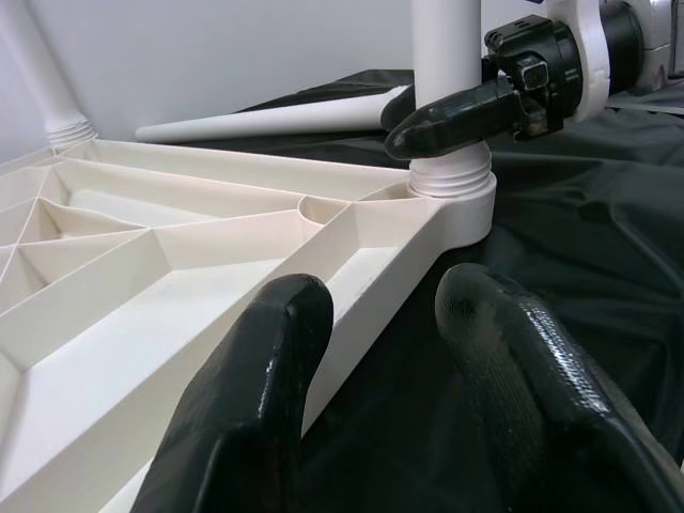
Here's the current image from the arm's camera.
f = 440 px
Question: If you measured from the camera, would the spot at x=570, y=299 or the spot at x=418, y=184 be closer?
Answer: spot at x=570, y=299

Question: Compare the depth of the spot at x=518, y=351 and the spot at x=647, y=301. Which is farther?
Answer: spot at x=647, y=301

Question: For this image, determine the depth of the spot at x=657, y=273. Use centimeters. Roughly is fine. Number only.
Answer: 21

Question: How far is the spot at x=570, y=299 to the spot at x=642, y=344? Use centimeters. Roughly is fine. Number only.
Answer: 4

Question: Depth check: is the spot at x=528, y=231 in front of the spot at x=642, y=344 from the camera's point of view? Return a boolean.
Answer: false

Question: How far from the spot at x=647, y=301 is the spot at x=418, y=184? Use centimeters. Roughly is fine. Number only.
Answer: 13

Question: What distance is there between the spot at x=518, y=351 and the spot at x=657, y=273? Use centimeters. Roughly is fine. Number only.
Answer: 19

